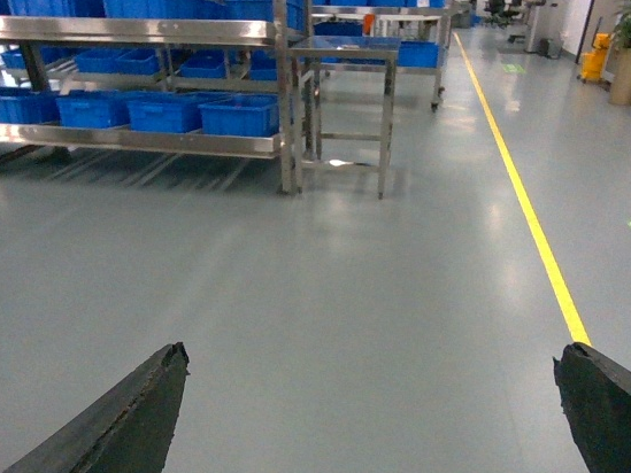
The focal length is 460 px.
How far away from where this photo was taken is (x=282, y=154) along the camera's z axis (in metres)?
2.514

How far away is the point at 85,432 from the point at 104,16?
9.616 ft

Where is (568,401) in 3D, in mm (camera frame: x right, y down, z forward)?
(53, 34, 93)

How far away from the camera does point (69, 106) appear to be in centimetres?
257.7

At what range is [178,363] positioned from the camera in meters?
0.094

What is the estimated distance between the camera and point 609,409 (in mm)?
80

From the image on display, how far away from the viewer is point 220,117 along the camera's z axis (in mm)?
2398

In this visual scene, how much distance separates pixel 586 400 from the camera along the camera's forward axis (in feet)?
0.283

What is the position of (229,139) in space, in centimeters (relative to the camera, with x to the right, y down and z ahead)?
(-44.5, -49.9, 240.7)

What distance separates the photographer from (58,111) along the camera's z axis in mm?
2768

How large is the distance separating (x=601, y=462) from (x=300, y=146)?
8.293 ft

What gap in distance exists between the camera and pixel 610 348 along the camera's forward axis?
150.8 centimetres

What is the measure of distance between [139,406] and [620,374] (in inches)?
3.43

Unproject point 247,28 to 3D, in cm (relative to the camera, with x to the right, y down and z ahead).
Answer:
(-30.7, -94.5, 212.6)

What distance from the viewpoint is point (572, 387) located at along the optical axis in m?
0.091
